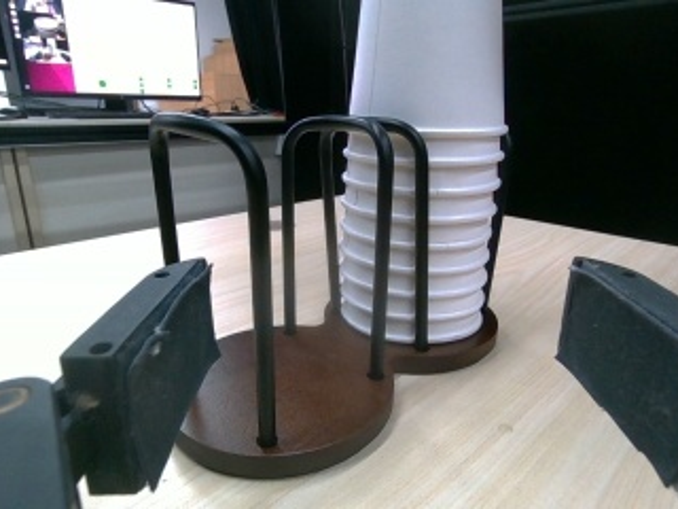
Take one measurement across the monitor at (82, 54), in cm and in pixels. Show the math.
Physical size ~ 62.7 cm
Edge pixels: (13, 54), (198, 54)
Size in the image = 198 - 13 = 185 px
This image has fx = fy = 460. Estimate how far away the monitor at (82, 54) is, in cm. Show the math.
Depth = focal length * physical size / size in the image = 460 * 62.7 / 185 = 155.9 cm
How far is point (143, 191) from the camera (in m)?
1.52
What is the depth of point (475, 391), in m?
0.23
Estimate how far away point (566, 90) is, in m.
0.76
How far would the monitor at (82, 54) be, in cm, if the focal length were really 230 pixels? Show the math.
Depth = focal length * physical size / size in the image = 230 * 62.7 / 185 = 78.0 cm
